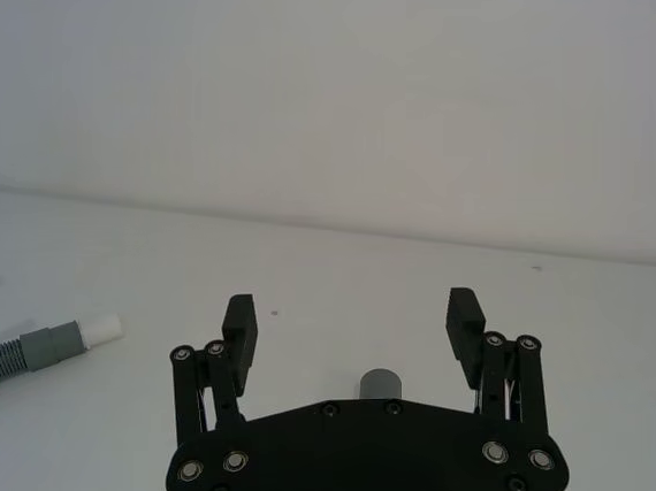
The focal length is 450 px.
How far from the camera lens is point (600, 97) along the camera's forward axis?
0.373m

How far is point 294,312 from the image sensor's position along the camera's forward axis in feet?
1.237

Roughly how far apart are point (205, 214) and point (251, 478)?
1.459ft

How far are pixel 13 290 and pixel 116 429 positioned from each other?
7.47 inches

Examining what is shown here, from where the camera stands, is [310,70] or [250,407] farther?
[310,70]

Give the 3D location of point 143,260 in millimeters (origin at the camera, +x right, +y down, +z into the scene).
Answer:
(-175, 14, 429)

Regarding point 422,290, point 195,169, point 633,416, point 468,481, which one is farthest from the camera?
point 195,169

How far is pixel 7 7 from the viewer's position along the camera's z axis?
0.427 metres

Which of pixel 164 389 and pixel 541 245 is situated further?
pixel 541 245

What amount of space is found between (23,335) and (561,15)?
0.461 metres

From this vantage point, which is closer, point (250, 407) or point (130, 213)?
point (250, 407)

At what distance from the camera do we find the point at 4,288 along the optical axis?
38.8cm

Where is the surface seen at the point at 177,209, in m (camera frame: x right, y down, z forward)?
(-0.172, -0.041, 0.521)

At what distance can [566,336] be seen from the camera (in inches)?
14.17

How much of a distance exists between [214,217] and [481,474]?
439 millimetres

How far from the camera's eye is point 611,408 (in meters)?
0.303

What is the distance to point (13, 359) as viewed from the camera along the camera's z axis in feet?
1.000

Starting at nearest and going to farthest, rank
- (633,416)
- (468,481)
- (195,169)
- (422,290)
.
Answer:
1. (468,481)
2. (633,416)
3. (422,290)
4. (195,169)

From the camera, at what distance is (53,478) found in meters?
0.256

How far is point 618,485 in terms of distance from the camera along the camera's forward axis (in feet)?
0.844

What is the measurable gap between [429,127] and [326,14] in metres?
0.132

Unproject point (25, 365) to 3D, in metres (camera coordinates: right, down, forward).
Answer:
(-0.207, 0.082, 0.310)

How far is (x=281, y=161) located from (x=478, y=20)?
0.220 metres
